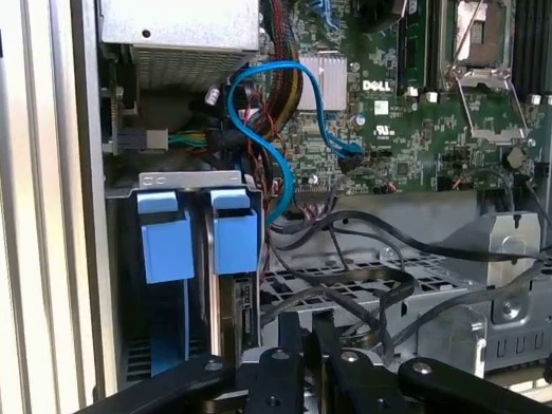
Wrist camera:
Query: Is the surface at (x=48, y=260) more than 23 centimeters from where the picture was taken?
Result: yes
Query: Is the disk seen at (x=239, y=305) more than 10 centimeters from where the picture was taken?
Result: yes
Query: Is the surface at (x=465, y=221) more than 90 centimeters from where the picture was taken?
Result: no
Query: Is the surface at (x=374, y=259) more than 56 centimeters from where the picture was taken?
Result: no
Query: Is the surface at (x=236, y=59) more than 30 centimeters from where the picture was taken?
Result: no
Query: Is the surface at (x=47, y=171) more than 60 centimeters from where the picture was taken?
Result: no
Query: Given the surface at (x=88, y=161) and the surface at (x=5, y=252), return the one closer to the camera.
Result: the surface at (x=88, y=161)
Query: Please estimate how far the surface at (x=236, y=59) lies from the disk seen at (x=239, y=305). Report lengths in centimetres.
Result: 11.5 centimeters
